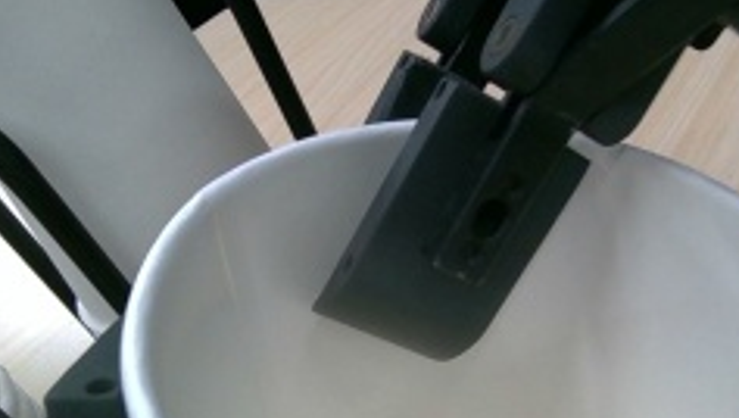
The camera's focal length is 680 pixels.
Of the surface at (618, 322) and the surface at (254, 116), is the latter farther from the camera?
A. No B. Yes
B

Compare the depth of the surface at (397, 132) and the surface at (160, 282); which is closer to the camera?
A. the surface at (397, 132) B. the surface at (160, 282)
B

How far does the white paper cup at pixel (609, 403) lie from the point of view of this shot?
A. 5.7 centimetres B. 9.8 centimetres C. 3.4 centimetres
B

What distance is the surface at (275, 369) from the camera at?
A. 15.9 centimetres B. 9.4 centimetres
B

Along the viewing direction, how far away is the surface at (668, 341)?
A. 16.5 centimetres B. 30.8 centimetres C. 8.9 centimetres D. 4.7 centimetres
C

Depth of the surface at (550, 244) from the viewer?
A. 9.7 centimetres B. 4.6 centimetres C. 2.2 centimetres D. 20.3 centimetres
A

